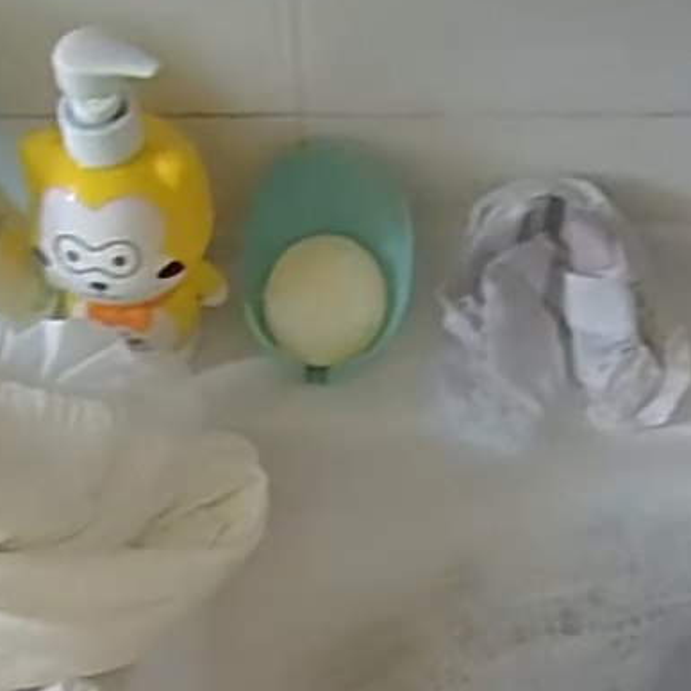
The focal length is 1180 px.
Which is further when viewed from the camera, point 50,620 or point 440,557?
point 440,557

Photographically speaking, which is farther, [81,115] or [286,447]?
[286,447]

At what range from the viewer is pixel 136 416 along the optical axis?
46.7 centimetres

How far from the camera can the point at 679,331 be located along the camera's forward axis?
578 millimetres

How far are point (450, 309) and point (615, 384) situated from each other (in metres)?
0.084

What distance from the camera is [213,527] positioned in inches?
19.24

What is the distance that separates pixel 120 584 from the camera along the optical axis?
0.459 metres

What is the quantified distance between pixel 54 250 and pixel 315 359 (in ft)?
0.463

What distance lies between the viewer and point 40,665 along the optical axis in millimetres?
441

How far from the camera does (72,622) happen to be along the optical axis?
448 mm

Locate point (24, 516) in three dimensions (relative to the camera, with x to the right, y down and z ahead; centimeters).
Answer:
(-12.0, 6.4, 43.0)

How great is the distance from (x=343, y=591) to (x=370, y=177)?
205 millimetres

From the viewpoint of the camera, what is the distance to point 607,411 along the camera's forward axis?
56.9cm

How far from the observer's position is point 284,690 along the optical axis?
0.551 meters

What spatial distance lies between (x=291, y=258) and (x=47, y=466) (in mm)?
178

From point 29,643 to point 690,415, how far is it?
0.322 meters

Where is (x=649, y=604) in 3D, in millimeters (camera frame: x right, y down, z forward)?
(149, 128, 590)

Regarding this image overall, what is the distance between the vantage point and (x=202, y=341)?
57.4cm

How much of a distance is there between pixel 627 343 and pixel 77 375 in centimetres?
26.0

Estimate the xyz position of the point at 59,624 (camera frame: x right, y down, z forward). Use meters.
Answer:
(-0.110, 0.108, 0.443)

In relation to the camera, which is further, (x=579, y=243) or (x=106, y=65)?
(x=579, y=243)
